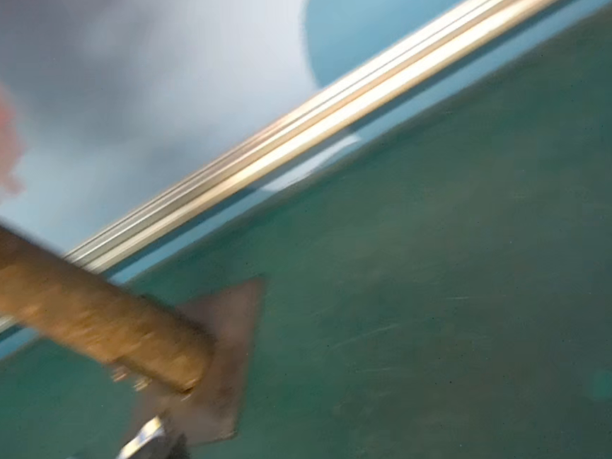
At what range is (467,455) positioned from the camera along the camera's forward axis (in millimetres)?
290

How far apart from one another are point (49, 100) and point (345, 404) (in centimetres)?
39.1

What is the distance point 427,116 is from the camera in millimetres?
488

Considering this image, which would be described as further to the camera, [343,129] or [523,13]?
[343,129]

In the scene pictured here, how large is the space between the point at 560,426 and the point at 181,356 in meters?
0.337

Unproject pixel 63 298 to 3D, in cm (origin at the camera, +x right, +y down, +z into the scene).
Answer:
(-17.6, 4.6, 40.7)

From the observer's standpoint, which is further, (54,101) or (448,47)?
(54,101)

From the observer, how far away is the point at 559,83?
39.3cm

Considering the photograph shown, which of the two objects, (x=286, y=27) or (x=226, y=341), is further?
(x=226, y=341)

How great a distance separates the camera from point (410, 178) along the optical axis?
45.4 cm

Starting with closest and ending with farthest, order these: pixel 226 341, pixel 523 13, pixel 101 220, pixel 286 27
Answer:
pixel 523 13, pixel 286 27, pixel 226 341, pixel 101 220

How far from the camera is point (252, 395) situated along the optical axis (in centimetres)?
43.6

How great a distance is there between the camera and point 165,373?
1.547ft

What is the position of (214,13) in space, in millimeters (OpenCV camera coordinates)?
(-78, -184, 445)

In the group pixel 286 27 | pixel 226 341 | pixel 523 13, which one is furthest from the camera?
pixel 226 341

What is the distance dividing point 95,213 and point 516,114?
1.586 feet

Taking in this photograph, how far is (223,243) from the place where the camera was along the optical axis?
59.7 cm

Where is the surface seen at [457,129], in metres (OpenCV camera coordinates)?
(0.152, -0.094, 0.448)

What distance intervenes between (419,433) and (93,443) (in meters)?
0.366

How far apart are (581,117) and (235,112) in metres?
0.340

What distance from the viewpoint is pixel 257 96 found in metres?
0.505

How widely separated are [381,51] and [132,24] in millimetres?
226

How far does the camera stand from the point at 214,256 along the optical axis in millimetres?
594
